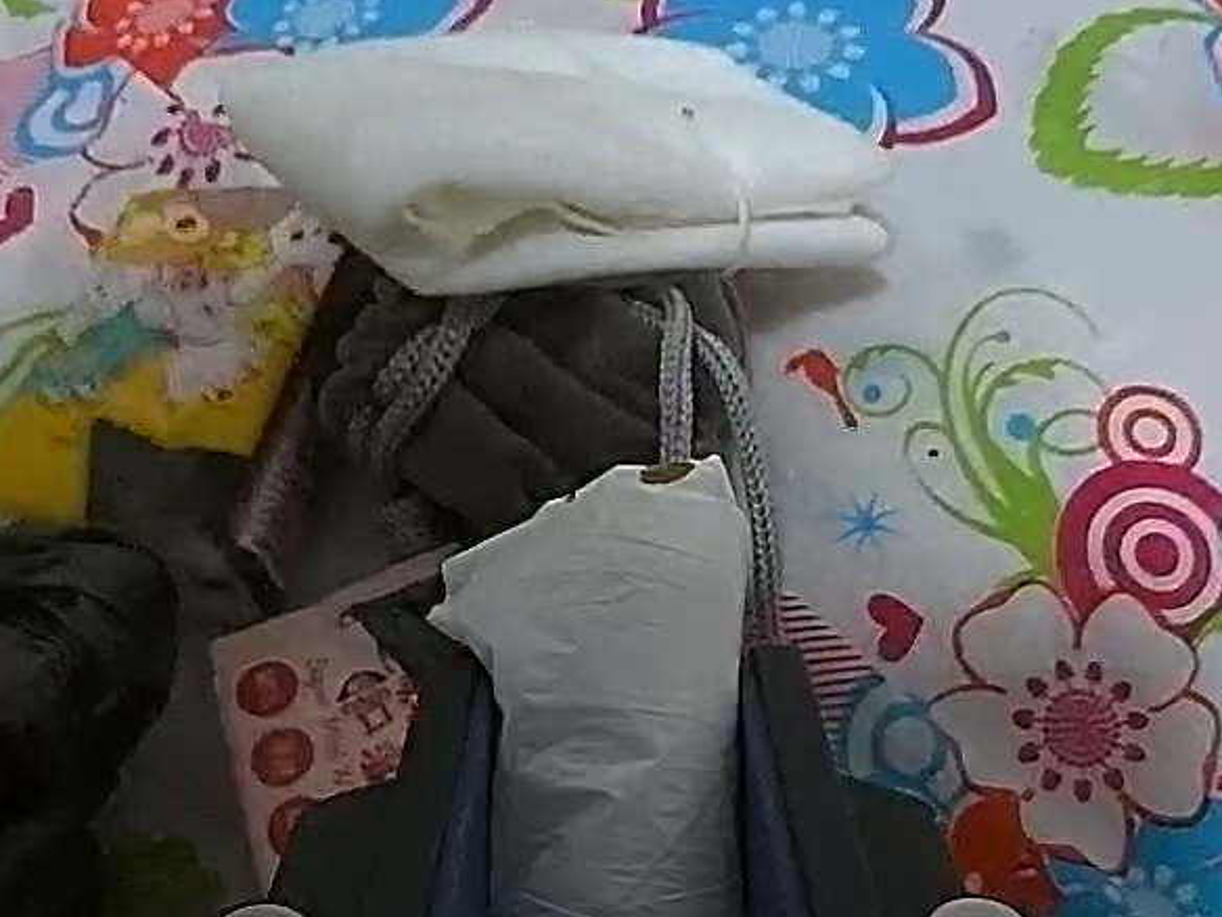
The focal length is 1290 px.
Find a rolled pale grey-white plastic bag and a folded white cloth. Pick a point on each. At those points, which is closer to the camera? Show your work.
Rolled pale grey-white plastic bag: at (612, 815), depth ≈ 10.5 cm
Folded white cloth: at (580, 166), depth ≈ 17.5 cm
Compare the depths: 10.5 < 17.5
Closer: rolled pale grey-white plastic bag
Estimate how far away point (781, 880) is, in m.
0.087
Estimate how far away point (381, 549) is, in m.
0.195
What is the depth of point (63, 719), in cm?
14.1
